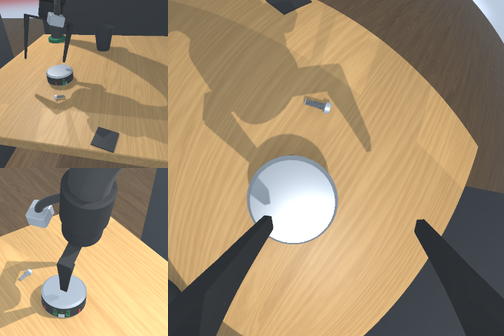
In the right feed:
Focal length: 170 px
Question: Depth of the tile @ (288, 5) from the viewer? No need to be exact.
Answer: 15 centimetres

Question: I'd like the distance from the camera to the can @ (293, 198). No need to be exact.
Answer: 14 centimetres

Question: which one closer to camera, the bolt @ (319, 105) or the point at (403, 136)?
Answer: The bolt @ (319, 105)

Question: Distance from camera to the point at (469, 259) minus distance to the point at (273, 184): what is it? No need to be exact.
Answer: 19 centimetres

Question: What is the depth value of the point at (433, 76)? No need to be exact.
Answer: 113 centimetres

